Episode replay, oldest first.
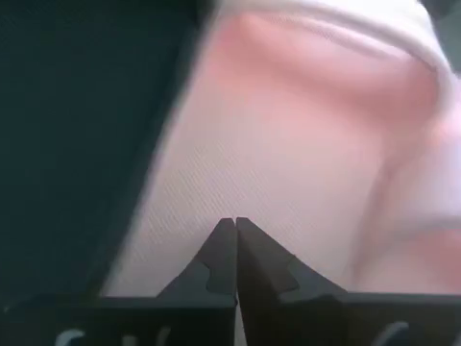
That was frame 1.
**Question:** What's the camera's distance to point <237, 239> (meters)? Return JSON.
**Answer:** {"result_m": 0.088}

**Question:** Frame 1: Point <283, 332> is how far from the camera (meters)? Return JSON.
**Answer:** {"result_m": 0.058}

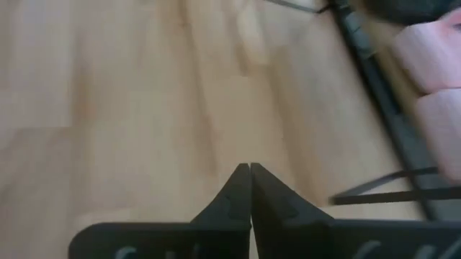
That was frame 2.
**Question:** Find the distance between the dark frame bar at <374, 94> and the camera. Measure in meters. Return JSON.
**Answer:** {"result_m": 0.482}

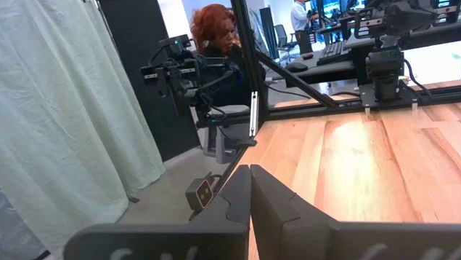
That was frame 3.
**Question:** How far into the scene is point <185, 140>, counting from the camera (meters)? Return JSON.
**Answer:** {"result_m": 3.039}

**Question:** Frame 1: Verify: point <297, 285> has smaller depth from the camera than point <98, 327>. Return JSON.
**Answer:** {"result": false}

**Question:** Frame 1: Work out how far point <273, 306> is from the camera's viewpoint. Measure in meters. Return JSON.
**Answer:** {"result_m": 0.063}

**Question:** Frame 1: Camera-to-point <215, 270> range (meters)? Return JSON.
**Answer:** {"result_m": 0.067}

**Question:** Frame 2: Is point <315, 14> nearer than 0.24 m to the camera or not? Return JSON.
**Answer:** {"result": false}

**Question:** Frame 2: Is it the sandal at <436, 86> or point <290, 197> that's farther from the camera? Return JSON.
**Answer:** {"result": "sandal at <436, 86>"}

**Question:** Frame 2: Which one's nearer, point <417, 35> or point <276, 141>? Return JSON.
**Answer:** {"result": "point <417, 35>"}

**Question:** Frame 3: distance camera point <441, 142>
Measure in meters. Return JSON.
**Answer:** {"result_m": 0.462}

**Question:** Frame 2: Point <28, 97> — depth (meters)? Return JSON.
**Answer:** {"result_m": 0.207}

